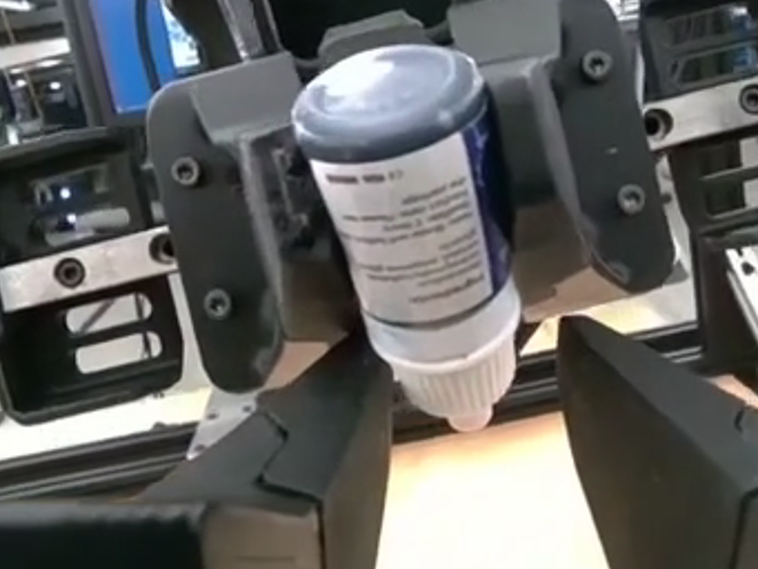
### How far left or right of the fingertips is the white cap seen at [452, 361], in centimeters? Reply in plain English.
0.3 cm left.

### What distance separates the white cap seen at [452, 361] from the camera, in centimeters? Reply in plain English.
Roughly 9.8 cm from the viewpoint.

